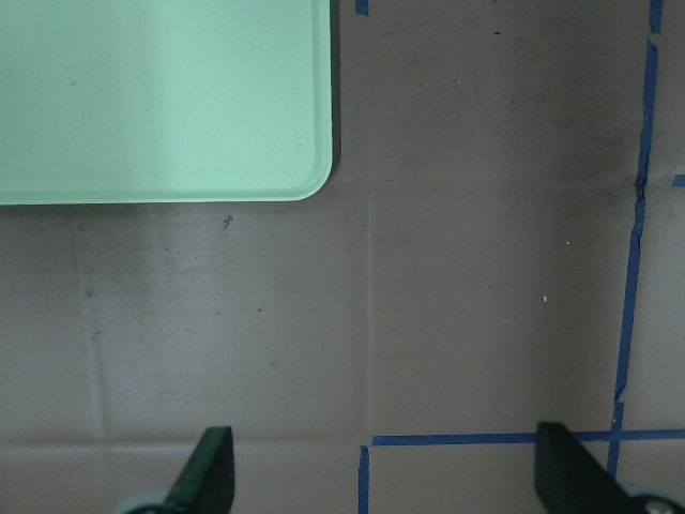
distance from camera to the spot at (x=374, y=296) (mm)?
~438 millimeters
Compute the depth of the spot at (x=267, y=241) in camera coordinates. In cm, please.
~42.7 centimeters
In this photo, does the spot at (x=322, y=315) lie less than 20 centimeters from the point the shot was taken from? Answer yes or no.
No
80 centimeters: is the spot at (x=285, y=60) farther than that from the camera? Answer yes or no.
No
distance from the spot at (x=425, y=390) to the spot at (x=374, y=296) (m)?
~0.102 meters
